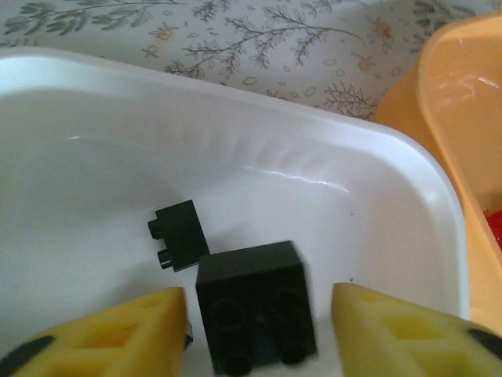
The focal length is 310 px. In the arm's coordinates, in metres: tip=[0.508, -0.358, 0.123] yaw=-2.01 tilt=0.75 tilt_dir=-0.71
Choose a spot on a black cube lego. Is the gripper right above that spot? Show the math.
Black cube lego: pixel (252, 290)
Where the gripper would land: (259, 300)
Gap right in the image ≈ -0.004 m
Gap up in the image ≈ 0.005 m
Image right, in the arm's axes = (cos(yaw), sin(yaw)) = (cos(-2.01), sin(-2.01)) = (-0.425, -0.905)
Image up, in the arm's axes = (-sin(yaw), cos(yaw)) = (0.905, -0.425)
Move = gap right · image right + gap up · image up = -0.004 · (-0.425, -0.905) + 0.005 · (0.905, -0.425) = (0.006, 0.001) m
Goal = tip + move = (0.508, -0.358) + (0.006, 0.001) = (0.514, -0.357) m
Distance to move = √(0.006² + 0.001²) = 0.006 m
Lined up (within 0.02 m)? 0.006 < 0.02, so yes
